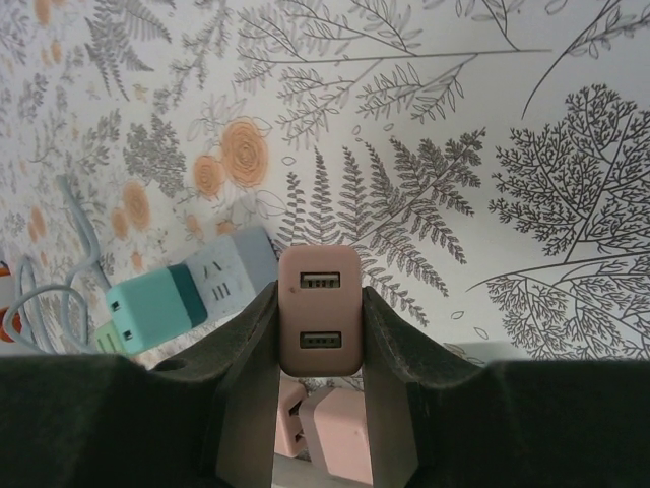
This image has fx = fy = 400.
1. Report the depth value at the spot at x=149, y=341.
22.3 cm
2. For the spot at x=545, y=269 and the spot at x=95, y=312, which is farther from the camera?
the spot at x=95, y=312
3. Is it the spot at x=70, y=24 or the spot at x=132, y=25 that's farther from the camera?
the spot at x=70, y=24
4. Please report the distance between the lens and the spot at x=550, y=275.
14.9 cm
5. The spot at x=208, y=219 — depth?
27.4 cm
6. Taking depth into account, what's the distance between the spot at x=208, y=219 and the spot at x=95, y=312?
27.4 cm
